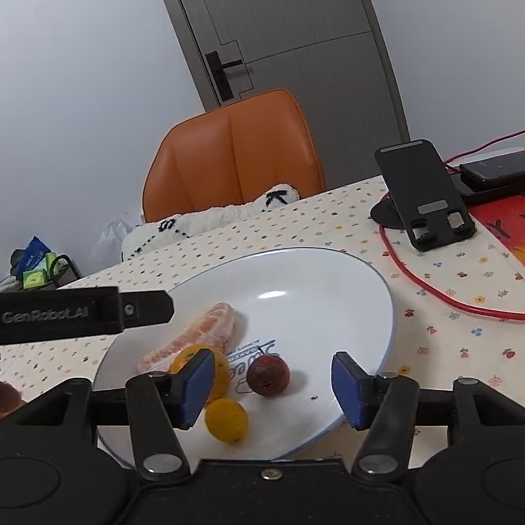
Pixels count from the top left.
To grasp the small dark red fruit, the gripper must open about 25 millimeters.
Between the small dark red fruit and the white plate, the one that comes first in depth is the small dark red fruit.
